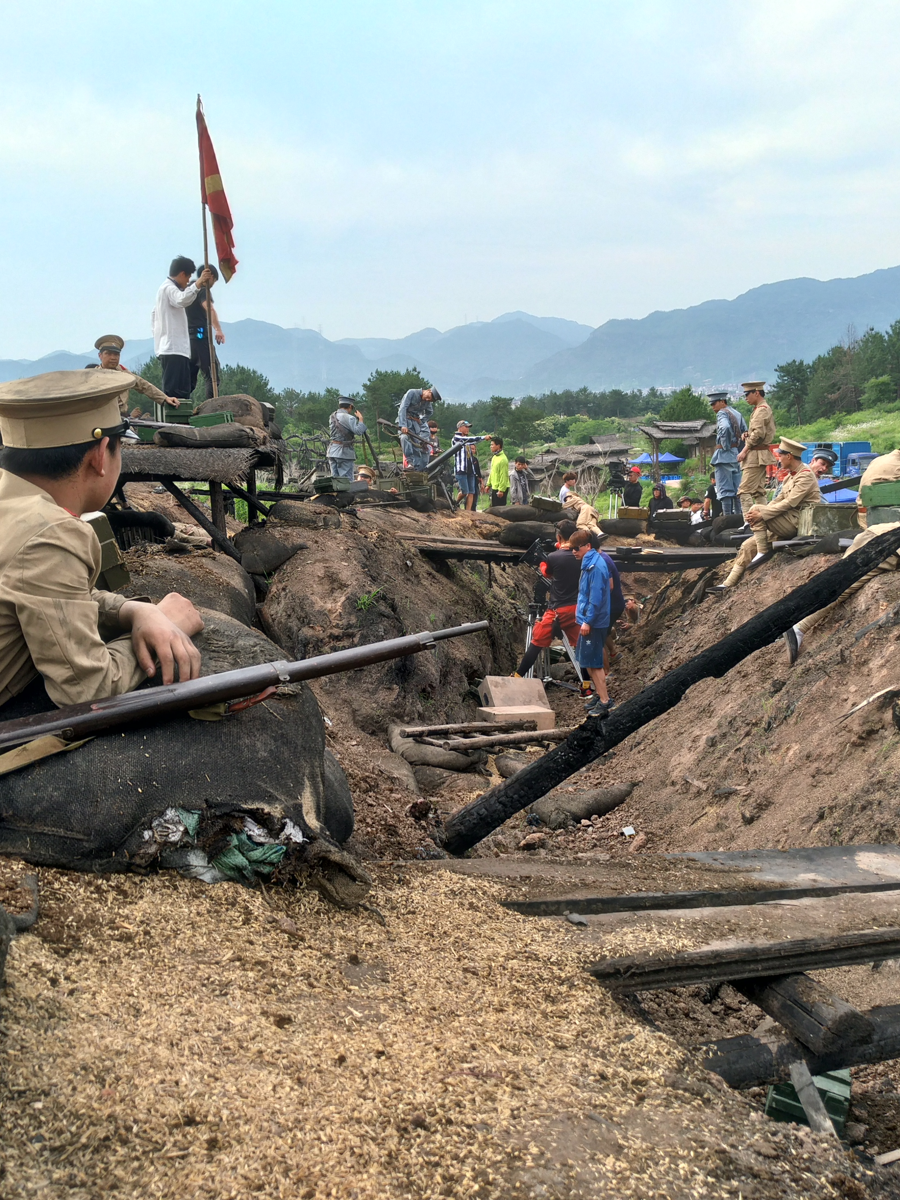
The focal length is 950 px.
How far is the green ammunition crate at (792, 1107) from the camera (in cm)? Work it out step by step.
Opposite edges: (765, 1103), (849, 1103)
Physical size: about 33.4 cm
Apparent size = 849 - 765 = 84 px
Distance = focal length * physical size / apparent size = 950 * 33.4 / 84 = 377.7 cm
